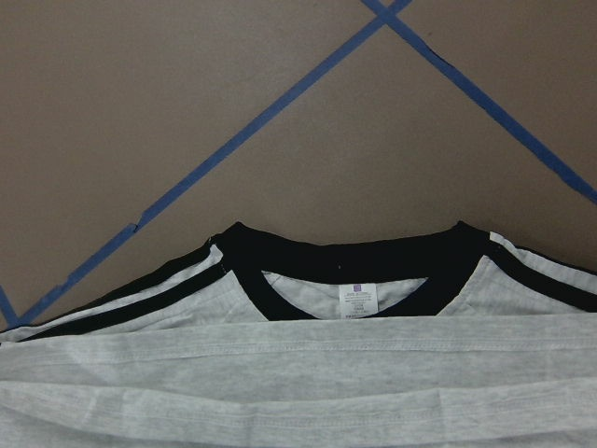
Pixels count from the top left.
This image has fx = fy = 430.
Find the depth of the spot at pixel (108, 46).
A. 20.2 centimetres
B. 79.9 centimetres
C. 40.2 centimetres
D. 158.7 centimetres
C
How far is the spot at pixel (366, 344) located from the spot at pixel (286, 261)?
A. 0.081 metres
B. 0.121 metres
A
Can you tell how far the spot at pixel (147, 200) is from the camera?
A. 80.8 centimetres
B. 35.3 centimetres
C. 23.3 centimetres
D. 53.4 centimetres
B
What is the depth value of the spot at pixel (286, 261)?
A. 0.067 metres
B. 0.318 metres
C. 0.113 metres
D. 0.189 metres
B
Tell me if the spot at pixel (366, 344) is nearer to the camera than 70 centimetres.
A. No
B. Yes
B
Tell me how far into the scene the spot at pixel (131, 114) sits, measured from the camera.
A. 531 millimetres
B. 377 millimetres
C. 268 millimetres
B
